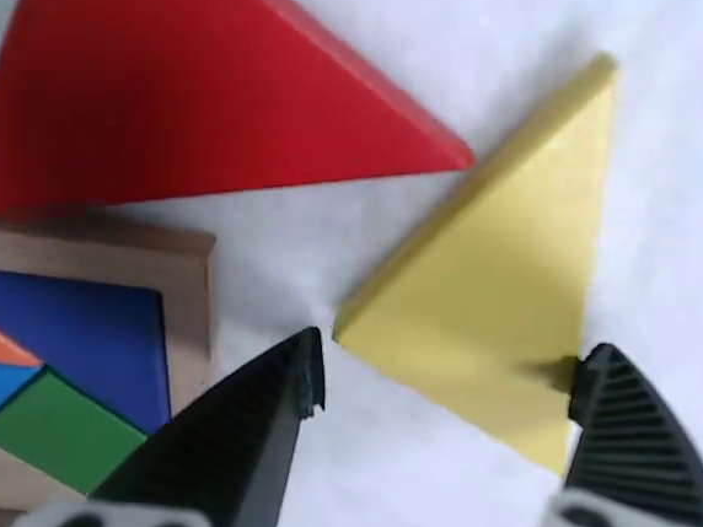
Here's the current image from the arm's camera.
distance the spot at pixel column 640, row 64 to the spot at pixel column 617, row 320 (inches) ... 2
line length the spot at pixel column 243, row 472 to the spot at pixel column 422, row 511 (inches) ... 4
the spot at pixel column 422, row 511 z-depth (inches) ... 6
